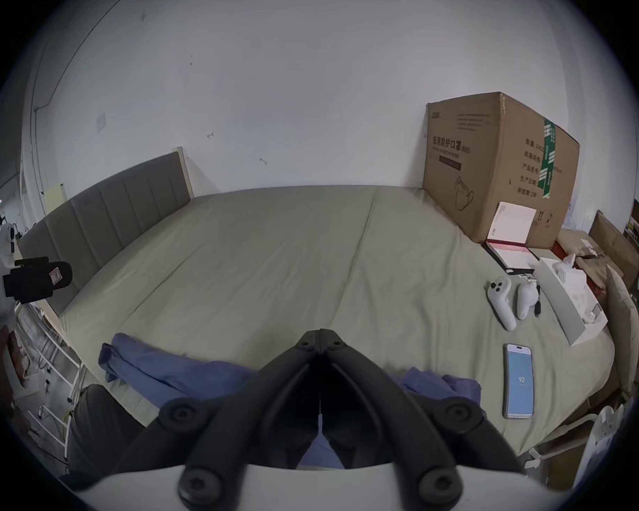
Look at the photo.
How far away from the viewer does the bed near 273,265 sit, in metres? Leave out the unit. 0.486
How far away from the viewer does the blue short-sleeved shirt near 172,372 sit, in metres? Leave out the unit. 0.235
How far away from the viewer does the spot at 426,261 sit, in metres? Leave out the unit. 0.468
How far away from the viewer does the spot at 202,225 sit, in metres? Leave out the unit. 0.738
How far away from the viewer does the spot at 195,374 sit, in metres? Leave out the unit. 0.242
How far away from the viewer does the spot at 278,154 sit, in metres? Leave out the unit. 1.017
